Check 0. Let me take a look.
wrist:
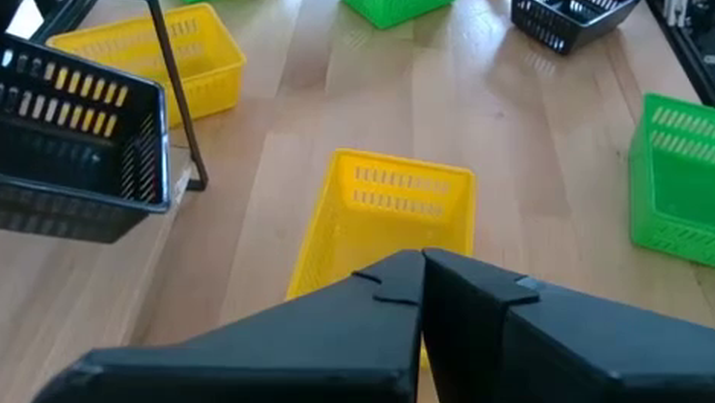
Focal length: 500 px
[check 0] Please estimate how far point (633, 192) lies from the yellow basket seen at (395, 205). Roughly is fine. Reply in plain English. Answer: Straight line: 23 centimetres.
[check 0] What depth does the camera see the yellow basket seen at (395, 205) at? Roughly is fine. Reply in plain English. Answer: Depth: 42 centimetres.
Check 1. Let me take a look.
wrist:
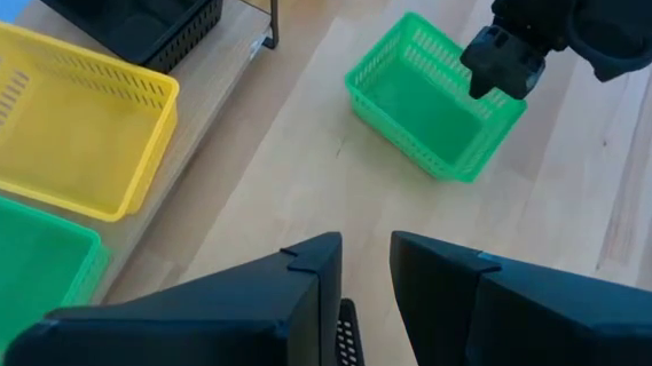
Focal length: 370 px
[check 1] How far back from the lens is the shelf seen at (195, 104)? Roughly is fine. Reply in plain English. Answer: Around 34 centimetres.
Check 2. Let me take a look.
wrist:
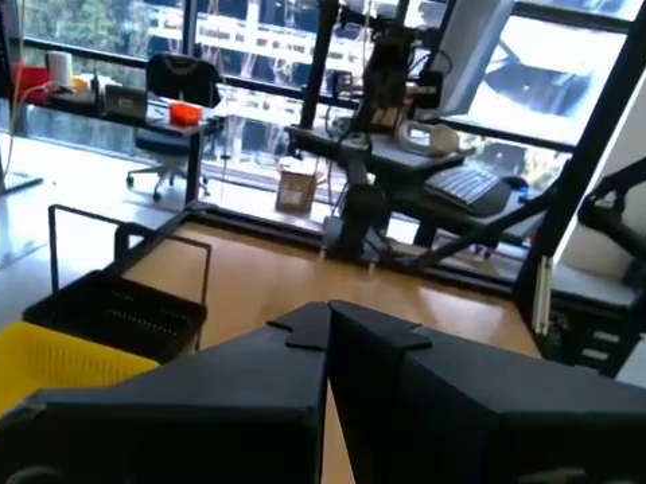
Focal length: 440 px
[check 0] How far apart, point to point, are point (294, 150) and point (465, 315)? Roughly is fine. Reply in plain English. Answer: roughly 40 centimetres
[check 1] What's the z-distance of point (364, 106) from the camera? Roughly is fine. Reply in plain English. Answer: Looks like 38 centimetres.
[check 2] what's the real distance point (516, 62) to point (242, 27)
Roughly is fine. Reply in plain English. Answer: It's about 173 centimetres.
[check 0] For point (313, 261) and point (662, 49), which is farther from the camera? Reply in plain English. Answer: That would be point (662, 49).
